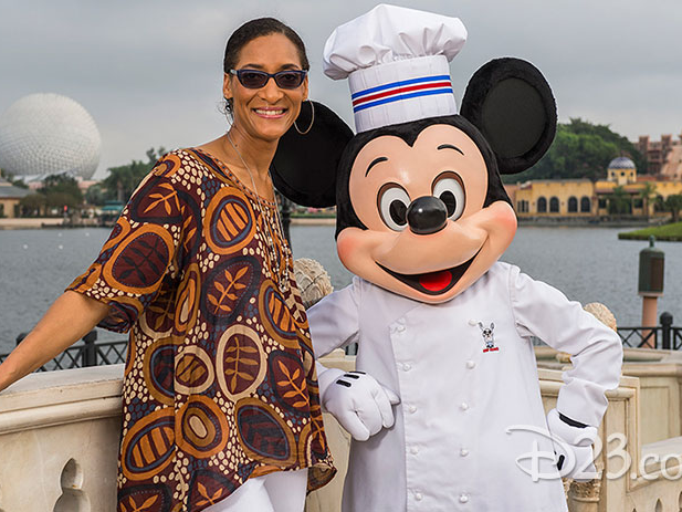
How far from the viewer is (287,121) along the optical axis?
2513mm

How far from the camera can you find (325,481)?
2.58m

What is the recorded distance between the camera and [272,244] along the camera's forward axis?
8.08ft

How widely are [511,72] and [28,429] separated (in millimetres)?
1894

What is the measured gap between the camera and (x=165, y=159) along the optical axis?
2331 mm

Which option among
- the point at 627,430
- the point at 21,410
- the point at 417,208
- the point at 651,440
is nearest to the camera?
the point at 21,410

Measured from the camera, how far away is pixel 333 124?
3.26 meters

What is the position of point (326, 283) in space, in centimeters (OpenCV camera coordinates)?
(-6, 11, 383)

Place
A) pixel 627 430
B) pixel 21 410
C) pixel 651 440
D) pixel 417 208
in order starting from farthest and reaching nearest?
1. pixel 651 440
2. pixel 627 430
3. pixel 417 208
4. pixel 21 410

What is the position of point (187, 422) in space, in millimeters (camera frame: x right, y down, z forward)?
(-359, 389, 2264)

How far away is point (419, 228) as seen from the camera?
2.78m

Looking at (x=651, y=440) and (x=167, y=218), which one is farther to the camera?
(x=651, y=440)

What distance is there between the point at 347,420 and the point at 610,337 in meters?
0.83

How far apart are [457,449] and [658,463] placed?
6.97ft

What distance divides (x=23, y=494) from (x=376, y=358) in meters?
1.12

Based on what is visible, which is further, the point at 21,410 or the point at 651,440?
the point at 651,440

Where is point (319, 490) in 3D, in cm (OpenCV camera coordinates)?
(-8, 87, 359)

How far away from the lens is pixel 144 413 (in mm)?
2306

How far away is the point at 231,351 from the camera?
2290 mm

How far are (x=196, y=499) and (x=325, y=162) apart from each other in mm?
1426

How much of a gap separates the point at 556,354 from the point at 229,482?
588 centimetres

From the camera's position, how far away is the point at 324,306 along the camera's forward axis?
3.07 m
